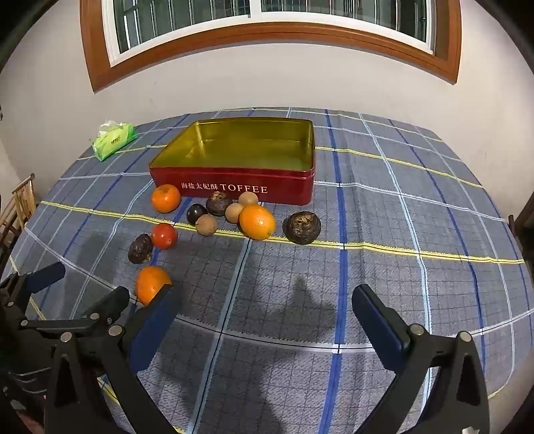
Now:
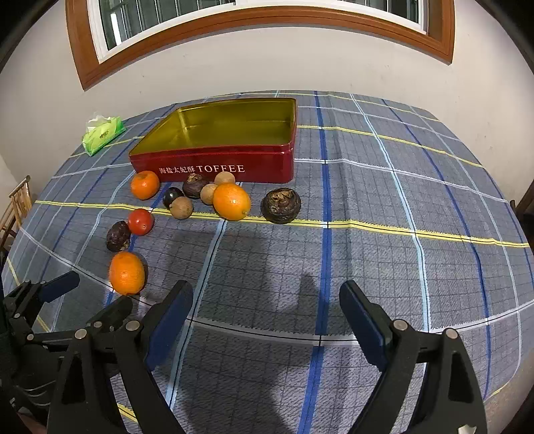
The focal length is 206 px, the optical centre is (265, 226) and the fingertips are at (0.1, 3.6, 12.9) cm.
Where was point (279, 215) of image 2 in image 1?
[302, 237]
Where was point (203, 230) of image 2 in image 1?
[228, 248]
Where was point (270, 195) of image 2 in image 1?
[294, 217]
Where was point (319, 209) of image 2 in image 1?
[335, 231]
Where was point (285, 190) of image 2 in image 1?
[308, 213]
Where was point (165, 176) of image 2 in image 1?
[186, 191]
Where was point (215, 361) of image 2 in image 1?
[244, 370]
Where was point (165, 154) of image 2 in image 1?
[187, 170]
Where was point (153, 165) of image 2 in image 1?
[174, 179]
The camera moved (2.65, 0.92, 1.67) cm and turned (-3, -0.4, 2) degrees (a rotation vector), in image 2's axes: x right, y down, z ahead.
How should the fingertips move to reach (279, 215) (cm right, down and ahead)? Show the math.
Match in image 1: (302, 237)
Lens distortion: small
Corrected for the turn = (302, 237) rotated by (3, 0.4, -2) degrees = (304, 225)
Disparity in x = 304 - 279 = 25 px
Pixels from centre = 304 - 265 = 39 px
Depth = (focal length × move right - pixels from centre × move ahead) / disparity = (206 × 2.65 - 39 × 1.67) / 25 = (545.9 - 65.13) / 25 = 480.77 / 25 = 19.2 cm
Right of the camera = (x - centre x) × depth / focal length = (279 - 265) × 19.2 / 206 = 1.3 cm
Down from the camera = (y - centre y) × depth / focal length = (215 - 226) × 19.2 / 206 = -1.0 cm
From the fingertips = (right, down, depth) - fingertips = (1.3, -1.0, 19.2) - (0.1, 3.6, 12.9) = (1.2, -4.6, 6.3) cm
Is that point where the fingertips would close? no
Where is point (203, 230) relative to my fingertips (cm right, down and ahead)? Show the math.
Match in image 1: (228, 248)
Lens distortion: too large to triangulate
Depth by eye ≈ 20.5 cm
Right of the camera ≈ -6.4 cm
Down from the camera ≈ 0.5 cm
From the fingertips = (right, down, depth) - fingertips = (-6.4, 0.5, 20.5) - (0.1, 3.6, 12.9) = (-6.5, -3.1, 7.6) cm
Is that point where the fingertips would close? no
